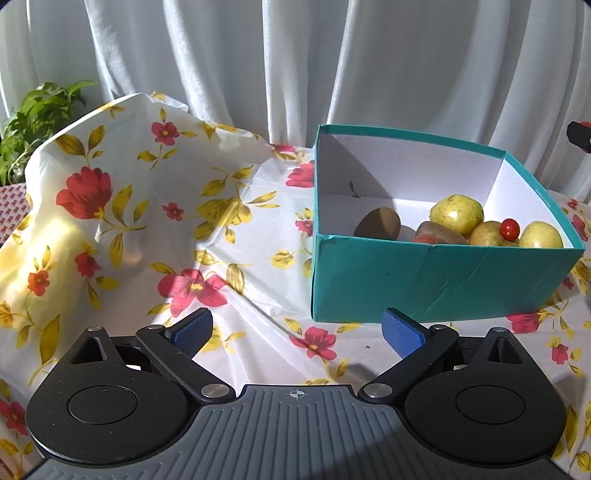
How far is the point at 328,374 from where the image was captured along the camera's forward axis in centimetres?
21.1

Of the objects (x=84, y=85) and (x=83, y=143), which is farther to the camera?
(x=84, y=85)

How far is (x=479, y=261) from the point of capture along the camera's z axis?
17.4 cm

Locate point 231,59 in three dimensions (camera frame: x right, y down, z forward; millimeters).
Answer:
(-114, -326, 401)

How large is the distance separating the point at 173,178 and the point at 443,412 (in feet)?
1.265

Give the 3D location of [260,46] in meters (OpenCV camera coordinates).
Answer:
(-0.060, -0.335, 0.381)

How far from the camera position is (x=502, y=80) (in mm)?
334

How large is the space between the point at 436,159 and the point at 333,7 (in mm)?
282

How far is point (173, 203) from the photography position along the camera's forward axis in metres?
0.342

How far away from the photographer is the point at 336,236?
6.82 inches

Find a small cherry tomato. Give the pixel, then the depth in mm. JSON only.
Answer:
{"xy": [510, 229], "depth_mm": 234}

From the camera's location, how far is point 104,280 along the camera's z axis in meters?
0.265

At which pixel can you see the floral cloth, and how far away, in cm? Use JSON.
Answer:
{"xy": [155, 229], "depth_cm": 31.6}

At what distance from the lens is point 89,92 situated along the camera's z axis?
1.409 feet

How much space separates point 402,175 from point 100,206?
0.396 meters

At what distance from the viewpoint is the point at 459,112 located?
40.7 centimetres

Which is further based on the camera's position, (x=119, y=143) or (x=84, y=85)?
(x=84, y=85)

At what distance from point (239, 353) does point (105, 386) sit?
0.606ft

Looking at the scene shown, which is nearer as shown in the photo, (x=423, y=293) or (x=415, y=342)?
(x=415, y=342)
